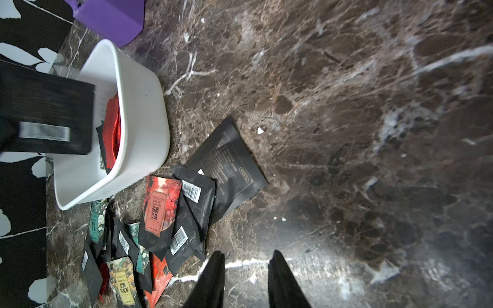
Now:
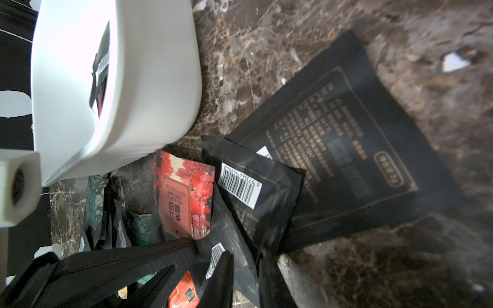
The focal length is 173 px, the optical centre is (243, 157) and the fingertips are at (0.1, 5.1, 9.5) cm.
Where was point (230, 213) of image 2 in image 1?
[188, 206]
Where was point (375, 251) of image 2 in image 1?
[246, 212]
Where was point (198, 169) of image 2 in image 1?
[173, 183]
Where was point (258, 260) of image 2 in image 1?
[201, 231]
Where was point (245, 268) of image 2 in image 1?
[194, 237]
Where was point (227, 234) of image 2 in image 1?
[186, 220]
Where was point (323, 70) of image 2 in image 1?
[220, 132]
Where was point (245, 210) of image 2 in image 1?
[194, 204]
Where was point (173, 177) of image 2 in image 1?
[158, 190]
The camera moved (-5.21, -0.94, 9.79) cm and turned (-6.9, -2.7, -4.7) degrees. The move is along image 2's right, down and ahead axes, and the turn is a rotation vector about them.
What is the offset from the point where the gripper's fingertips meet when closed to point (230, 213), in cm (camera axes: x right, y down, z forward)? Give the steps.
Same point in image 1: (188, 206)
Lens distortion: small
Without the rotation = (188, 206) rotated by (6.9, 2.7, 4.7) degrees = (195, 180)
Disparity in x = 195 - 230 = -35 px
Pixels from centre = 195 - 243 = -48 px
Depth = (focal length * move right - pixels from centre * move ahead) / disparity = (173 * (-5.21) - (-48) * 9.79) / (-35) = (-901.33 - (-469.92)) / (-35) = -431.41 / (-35) = 12.3 cm
Right of the camera: about -0.9 cm
Down from the camera: about 3.7 cm
Offset = (right, down, depth) - fingertips = (-0.9, 3.7, 12.3) - (0.1, 5.1, 9.5) = (-1.0, -1.4, 2.8) cm
Between the fingers? no
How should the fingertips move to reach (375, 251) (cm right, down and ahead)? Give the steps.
Same point in image 1: (246, 212)
Lens distortion: small
Without the rotation = (246, 212) rotated by (6.9, 2.7, 4.7) degrees = (250, 190)
Disparity in x = 250 - 375 = -125 px
Pixels from centre = 250 - 243 = 7 px
Depth = (focal length * move right - pixels from centre * move ahead) / disparity = (173 * (-5.21) - 7 * 9.79) / (-125) = (-901.33 - 68.53) / (-125) = -969.86 / (-125) = 7.8 cm
Right of the camera: about 5.9 cm
Down from the camera: about 3.9 cm
Offset = (right, down, depth) - fingertips = (5.9, 3.9, 7.8) - (0.1, 5.1, 9.5) = (5.8, -1.2, -1.7) cm
Between the fingers? no
